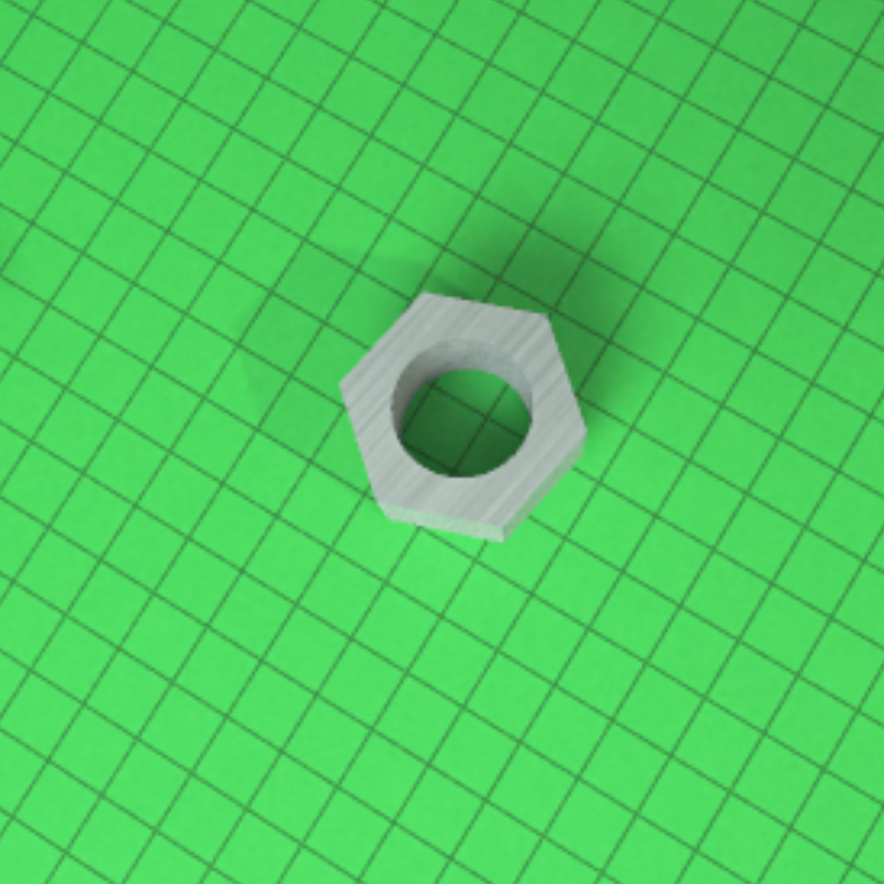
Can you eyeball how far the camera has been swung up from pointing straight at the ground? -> 12°
